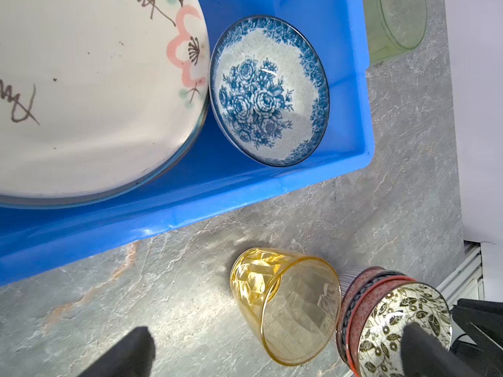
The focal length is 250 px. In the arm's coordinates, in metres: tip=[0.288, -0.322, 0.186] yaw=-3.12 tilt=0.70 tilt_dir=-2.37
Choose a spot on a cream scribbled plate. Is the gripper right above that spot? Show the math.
Cream scribbled plate: at (64, 94)
Where the gripper would land: (173, 254)
Gap right in the picture: about -0.075 m
Gap up in the picture: about 0.115 m
Picture right, in the arm's axes = (cos(yaw), sin(yaw)) = (cos(-3.12), sin(-3.12)) = (-1.000, -0.022)
Picture up, in the arm's axes = (-sin(yaw), cos(yaw)) = (0.022, -1.000)
Move = gap right * picture right + gap up * picture up = -0.075 * (-1.000, -0.022) + 0.115 * (0.022, -1.000) = (0.078, -0.113) m
Target = tip + move = (0.288, -0.322) + (0.078, -0.113) = (0.366, -0.435) m
Distance to move = sqrt(0.078^2 + (-0.113)^2) = 0.137 m
Lined up (within 0.02 m)? 0.137 >= 0.02, so no
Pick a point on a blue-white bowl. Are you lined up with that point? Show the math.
Blue-white bowl: at (269, 91)
Where the gripper would land: (173, 254)
Gap right in the picture: about 0.088 m
Gap up in the picture: about 0.151 m
Picture right, in the arm's axes = (cos(yaw), sin(yaw)) = (cos(-3.12), sin(-3.12)) = (-1.000, -0.022)
Picture up, in the arm's axes = (-sin(yaw), cos(yaw)) = (0.022, -1.000)
Move = gap right * picture right + gap up * picture up = 0.088 * (-1.000, -0.022) + 0.151 * (0.022, -1.000) = (-0.085, -0.153) m
Target = tip + move = (0.288, -0.322) + (-0.085, -0.153) = (0.203, -0.475) m
Distance to move = sqrt((-0.085)^2 + (-0.153)^2) = 0.175 m
Lined up (within 0.02 m)? 0.175 >= 0.02, so no
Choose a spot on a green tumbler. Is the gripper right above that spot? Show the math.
Green tumbler: at (396, 17)
Where the gripper would land: (173, 254)
Gap right in the picture: about 0.192 m
Gap up in the picture: about 0.216 m
Picture right, in the arm's axes = (cos(yaw), sin(yaw)) = (cos(-3.12), sin(-3.12)) = (-1.000, -0.022)
Picture up, in the arm's axes = (-sin(yaw), cos(yaw)) = (0.022, -1.000)
Move = gap right * picture right + gap up * picture up = 0.192 * (-1.000, -0.022) + 0.216 * (0.022, -1.000) = (-0.187, -0.220) m
Target = tip + move = (0.288, -0.322) + (-0.187, -0.220) = (0.101, -0.542) m
Distance to move = sqrt((-0.187)^2 + (-0.220)^2) = 0.289 m
Lined up (within 0.02 m)? 0.289 >= 0.02, so no
